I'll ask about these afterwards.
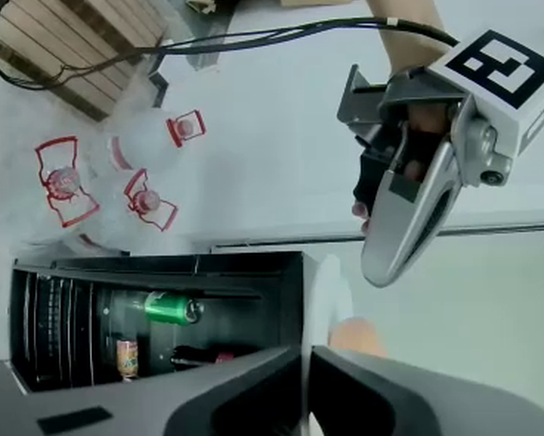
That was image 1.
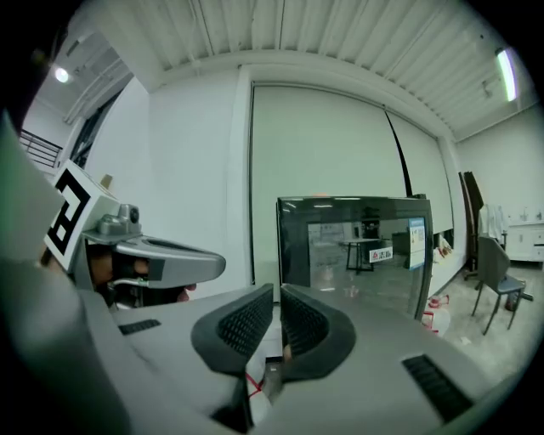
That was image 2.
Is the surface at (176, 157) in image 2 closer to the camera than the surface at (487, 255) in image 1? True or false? False.
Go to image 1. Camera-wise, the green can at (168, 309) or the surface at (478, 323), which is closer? green can at (168, 309)
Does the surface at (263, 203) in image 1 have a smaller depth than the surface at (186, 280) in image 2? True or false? False.
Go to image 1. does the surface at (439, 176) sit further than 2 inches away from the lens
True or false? True.
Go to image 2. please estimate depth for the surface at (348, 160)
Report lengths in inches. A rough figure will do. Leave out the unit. 40
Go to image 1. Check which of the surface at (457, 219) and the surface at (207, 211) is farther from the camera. surface at (207, 211)
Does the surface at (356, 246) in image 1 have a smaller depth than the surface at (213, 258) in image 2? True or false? False.
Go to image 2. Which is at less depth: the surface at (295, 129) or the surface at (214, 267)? surface at (214, 267)
